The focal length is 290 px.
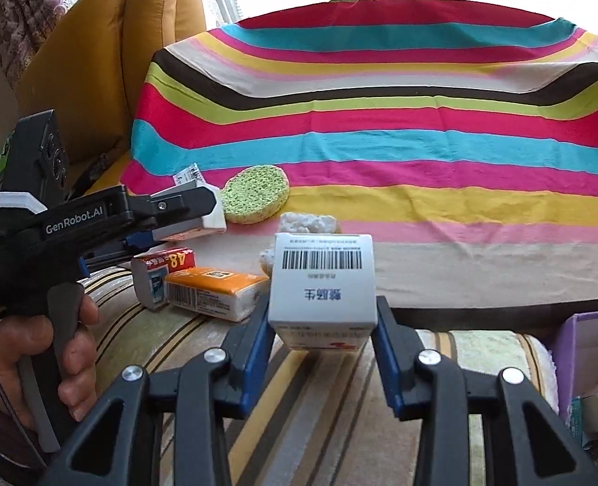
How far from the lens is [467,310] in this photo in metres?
0.181

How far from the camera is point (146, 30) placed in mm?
375

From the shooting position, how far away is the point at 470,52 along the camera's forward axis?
1.352ft

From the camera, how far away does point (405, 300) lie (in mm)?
201

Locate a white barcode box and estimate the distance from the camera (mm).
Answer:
[323,284], 102 mm

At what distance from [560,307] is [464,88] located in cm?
38.5

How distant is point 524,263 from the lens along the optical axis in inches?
7.19

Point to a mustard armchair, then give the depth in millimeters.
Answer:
(133, 30), 372 millimeters

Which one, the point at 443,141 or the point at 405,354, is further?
the point at 443,141

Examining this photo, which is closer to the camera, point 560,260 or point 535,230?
point 560,260

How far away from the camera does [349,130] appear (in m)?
0.351

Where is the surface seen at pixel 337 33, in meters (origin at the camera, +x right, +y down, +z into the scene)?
(0.075, -0.456, 0.502)

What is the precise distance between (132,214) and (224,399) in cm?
9.9

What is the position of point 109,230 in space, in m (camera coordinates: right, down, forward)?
(-0.097, -0.005, 0.124)

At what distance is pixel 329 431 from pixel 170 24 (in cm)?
65.4

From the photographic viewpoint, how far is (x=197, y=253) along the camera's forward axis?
28.7 cm

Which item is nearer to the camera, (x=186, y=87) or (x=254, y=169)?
(x=254, y=169)

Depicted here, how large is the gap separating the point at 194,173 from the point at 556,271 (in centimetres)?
37.7

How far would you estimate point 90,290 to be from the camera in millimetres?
242
